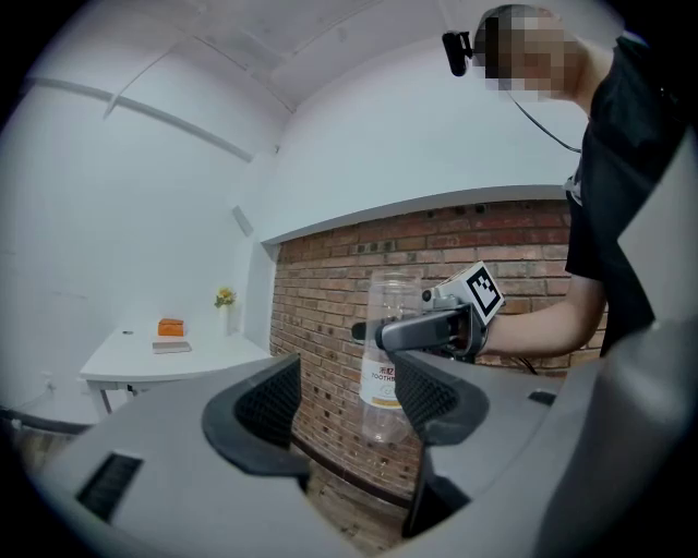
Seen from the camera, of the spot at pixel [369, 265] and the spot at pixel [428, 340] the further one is the spot at pixel [369, 265].
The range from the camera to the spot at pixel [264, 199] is 109 cm.
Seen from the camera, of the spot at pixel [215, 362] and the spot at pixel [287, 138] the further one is the spot at pixel [287, 138].
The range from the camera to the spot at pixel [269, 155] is 109 cm.
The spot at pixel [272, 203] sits 106 cm from the camera.
